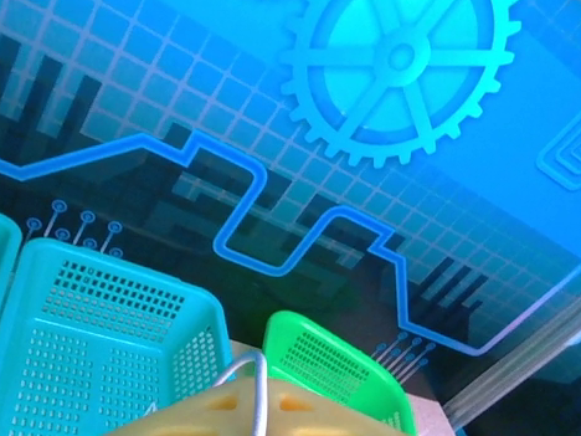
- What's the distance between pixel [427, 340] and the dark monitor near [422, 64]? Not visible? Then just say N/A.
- N/A
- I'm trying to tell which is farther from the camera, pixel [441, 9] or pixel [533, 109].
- pixel [533, 109]
